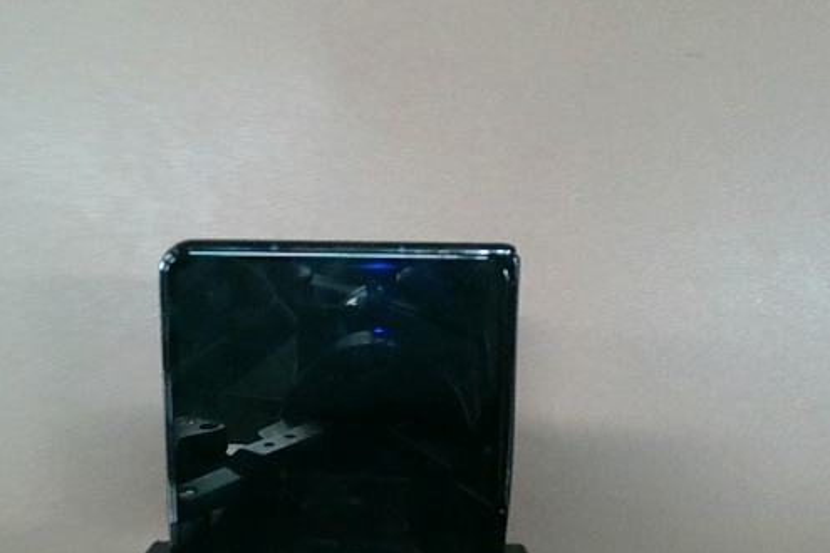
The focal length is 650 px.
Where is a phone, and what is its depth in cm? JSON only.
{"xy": [342, 374], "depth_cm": 13.2}
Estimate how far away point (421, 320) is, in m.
0.130
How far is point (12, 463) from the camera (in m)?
0.184
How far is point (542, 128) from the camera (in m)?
0.200
